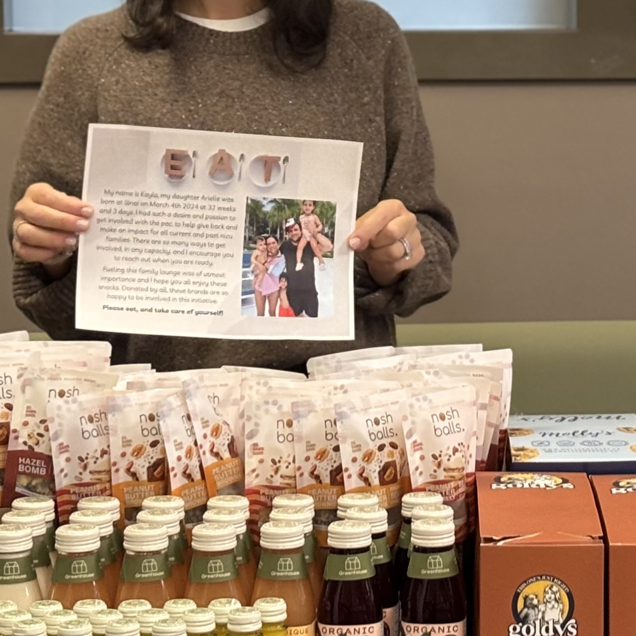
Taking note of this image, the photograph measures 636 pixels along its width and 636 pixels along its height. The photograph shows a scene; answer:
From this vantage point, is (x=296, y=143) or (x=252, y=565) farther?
(x=296, y=143)

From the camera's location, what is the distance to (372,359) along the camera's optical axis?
172 centimetres

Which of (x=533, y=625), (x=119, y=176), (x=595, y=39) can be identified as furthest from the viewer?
(x=595, y=39)

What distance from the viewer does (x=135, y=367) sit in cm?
165

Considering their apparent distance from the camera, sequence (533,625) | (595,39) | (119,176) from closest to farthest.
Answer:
(533,625), (119,176), (595,39)

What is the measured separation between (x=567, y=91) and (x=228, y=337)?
1.37 metres

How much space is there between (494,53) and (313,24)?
900mm

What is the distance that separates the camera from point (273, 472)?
1532mm

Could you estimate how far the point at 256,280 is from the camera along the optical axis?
6.34 feet

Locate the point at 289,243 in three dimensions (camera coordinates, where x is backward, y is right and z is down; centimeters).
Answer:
(-194, -4, -10)

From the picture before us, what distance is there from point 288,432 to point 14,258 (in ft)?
2.89

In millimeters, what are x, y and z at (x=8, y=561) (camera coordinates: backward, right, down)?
(-1416, -302, 237)

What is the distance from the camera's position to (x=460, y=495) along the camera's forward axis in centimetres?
152

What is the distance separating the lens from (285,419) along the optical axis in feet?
5.03

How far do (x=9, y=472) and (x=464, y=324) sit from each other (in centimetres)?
150

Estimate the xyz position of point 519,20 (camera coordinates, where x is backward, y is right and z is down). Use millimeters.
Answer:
(-3082, 424, -626)

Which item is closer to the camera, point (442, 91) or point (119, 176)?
point (119, 176)

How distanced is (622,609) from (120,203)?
2.86ft

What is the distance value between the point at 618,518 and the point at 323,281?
0.63 metres

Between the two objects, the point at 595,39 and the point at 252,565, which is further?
the point at 595,39

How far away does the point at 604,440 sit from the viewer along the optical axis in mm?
1669

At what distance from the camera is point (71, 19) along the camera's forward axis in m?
3.03

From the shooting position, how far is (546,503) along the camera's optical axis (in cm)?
147
